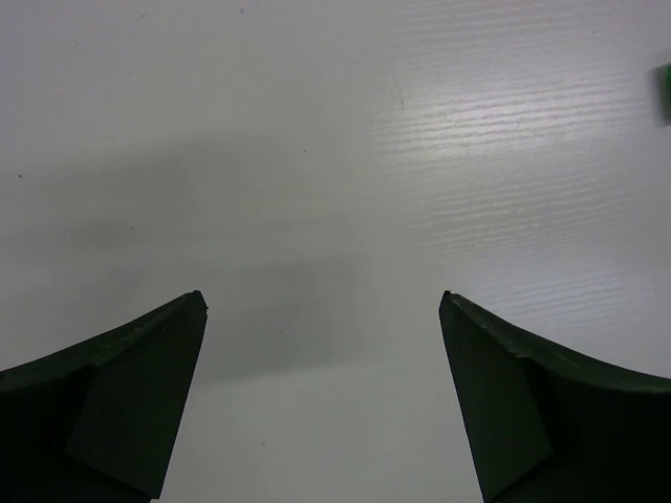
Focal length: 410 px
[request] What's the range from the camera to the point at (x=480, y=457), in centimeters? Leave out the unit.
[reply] 11.1
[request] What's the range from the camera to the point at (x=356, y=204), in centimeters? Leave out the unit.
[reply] 23.0
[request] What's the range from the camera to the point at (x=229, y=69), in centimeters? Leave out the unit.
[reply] 21.3
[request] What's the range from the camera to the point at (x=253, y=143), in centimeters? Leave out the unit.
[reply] 22.2
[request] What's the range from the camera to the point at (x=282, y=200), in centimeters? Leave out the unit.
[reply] 22.9
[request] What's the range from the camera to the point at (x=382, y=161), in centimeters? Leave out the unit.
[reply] 22.5
